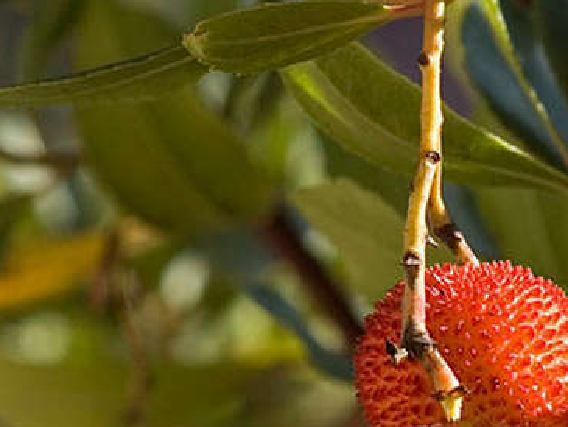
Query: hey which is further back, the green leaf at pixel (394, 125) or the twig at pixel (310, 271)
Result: The twig
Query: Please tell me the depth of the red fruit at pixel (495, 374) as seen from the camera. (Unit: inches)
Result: 7.1 inches
